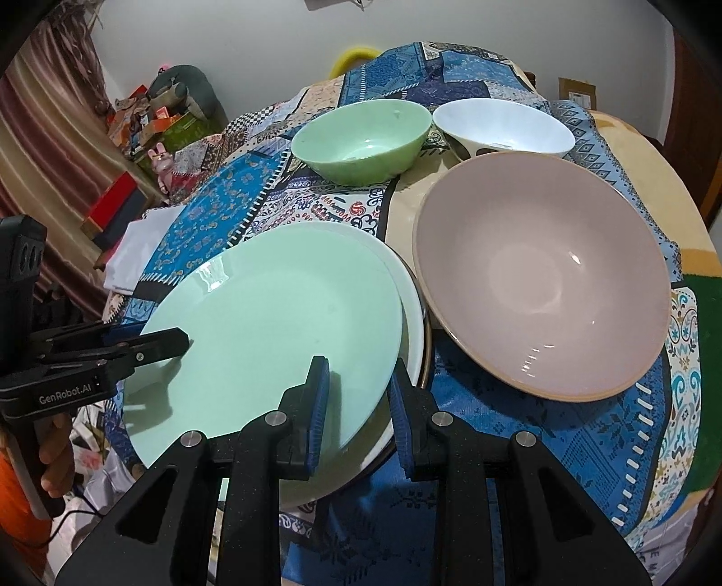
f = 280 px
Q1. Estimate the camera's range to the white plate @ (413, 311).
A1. 14.3 cm.

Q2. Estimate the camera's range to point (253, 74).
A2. 115.7 cm.

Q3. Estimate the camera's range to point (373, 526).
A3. 10.1 cm.

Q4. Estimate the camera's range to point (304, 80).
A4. 121.3 cm.

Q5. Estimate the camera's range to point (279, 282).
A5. 17.8 cm.

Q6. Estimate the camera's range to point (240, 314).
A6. 17.0 cm.

